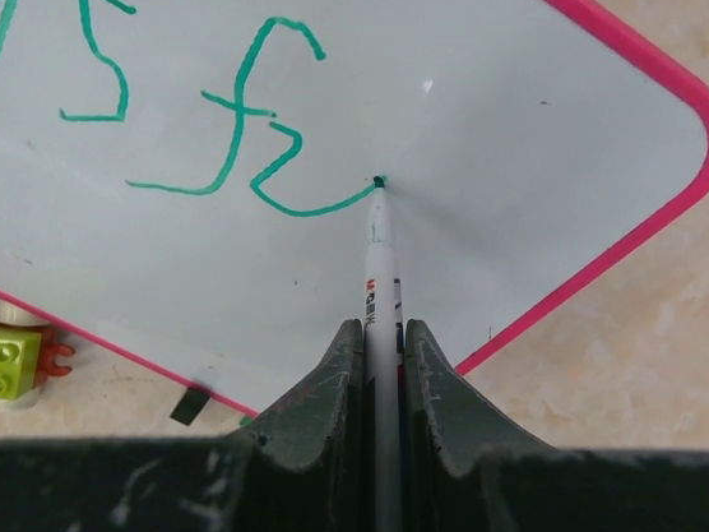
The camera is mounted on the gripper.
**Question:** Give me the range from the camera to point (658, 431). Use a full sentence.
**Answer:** In camera coordinates, point (658, 431) has a depth of 38.8 cm.

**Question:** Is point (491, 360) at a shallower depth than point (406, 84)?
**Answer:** No

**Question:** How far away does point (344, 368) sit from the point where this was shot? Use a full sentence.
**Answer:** Measured from the camera, point (344, 368) is 10.2 cm away.

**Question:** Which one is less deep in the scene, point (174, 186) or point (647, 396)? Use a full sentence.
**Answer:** Of the two, point (174, 186) and point (647, 396), the one nearest the camera is point (174, 186).

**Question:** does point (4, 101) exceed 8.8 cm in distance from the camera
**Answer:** Yes

